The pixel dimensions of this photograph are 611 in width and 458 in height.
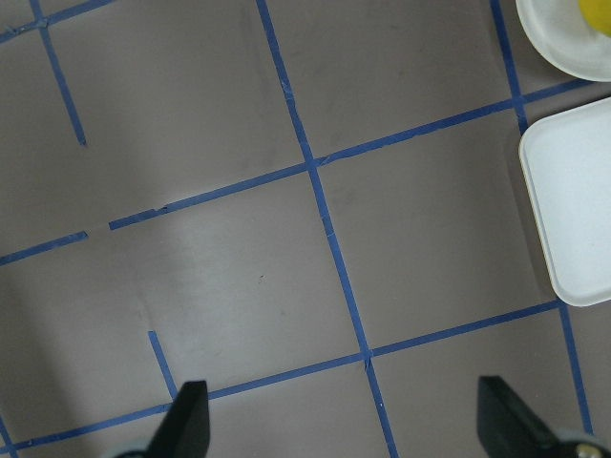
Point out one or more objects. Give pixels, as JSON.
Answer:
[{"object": "lemon", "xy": [600, 12]}]

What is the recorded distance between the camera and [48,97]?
0.502 meters

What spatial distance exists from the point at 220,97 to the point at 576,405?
557mm

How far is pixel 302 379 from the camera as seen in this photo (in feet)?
1.788

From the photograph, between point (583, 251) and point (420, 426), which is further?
point (420, 426)

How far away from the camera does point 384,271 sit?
1.705ft

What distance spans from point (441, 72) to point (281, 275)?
11.39 inches

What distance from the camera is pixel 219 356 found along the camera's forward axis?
21.47 inches

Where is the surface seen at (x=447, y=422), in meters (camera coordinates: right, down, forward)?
(0.172, 0.238, 0.546)

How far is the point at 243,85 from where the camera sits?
49.2cm

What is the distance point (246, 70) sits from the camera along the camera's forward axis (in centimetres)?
48.9

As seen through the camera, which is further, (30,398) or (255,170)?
(30,398)

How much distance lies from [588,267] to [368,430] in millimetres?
325

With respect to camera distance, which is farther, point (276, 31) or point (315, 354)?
point (315, 354)

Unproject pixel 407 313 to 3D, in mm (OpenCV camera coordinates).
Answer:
(118, 100, 526)

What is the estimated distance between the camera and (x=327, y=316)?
53.1 cm

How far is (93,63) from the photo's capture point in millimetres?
494

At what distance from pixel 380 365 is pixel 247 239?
221 millimetres
